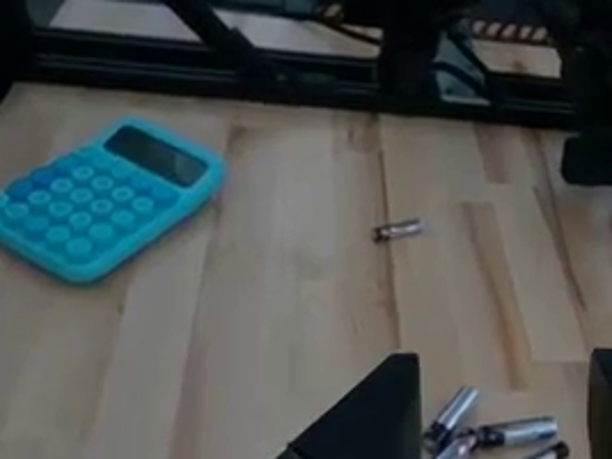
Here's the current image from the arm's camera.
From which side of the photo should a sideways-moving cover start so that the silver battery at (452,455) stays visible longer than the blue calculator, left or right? left
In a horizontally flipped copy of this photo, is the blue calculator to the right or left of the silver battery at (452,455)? right
